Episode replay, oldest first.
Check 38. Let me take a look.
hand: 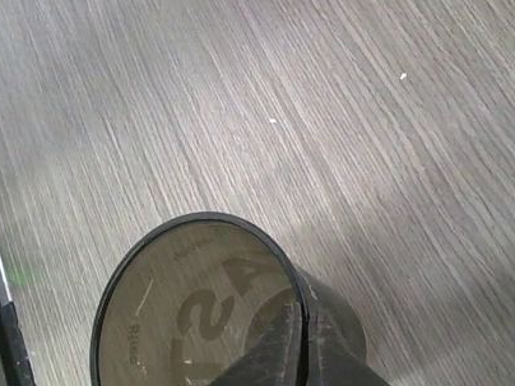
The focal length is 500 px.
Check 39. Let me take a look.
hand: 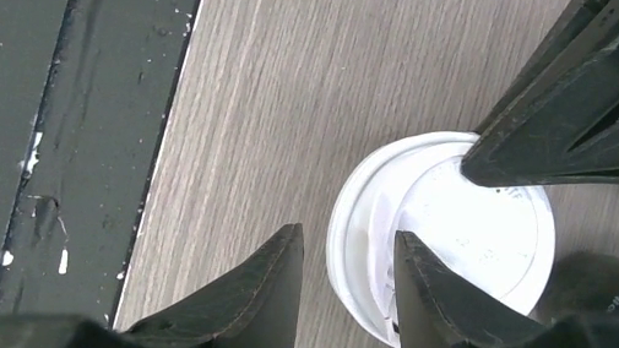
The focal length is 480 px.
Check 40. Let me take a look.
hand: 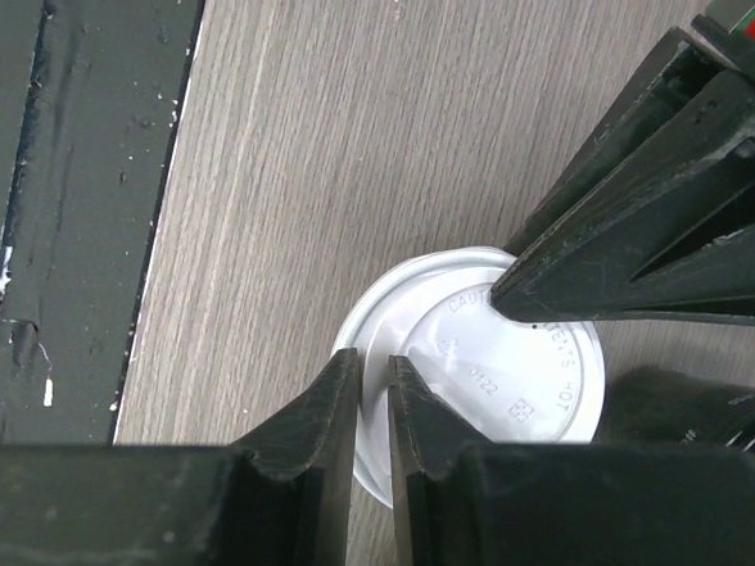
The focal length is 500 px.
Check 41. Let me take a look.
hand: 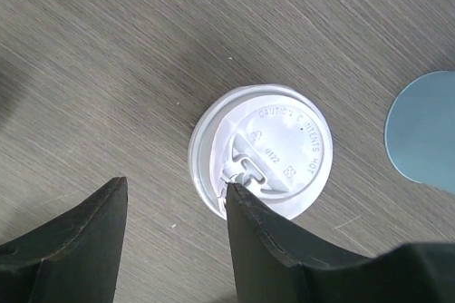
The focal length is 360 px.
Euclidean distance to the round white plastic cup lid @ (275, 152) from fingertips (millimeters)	86
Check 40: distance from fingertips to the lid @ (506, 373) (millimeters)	43
